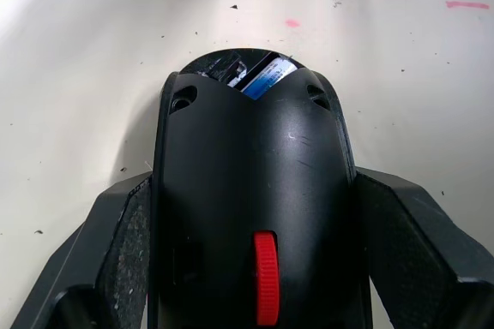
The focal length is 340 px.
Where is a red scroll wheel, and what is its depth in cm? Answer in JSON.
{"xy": [264, 238], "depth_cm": 7.8}
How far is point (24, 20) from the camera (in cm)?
17.0
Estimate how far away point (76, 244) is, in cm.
6.1
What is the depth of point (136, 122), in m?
0.138
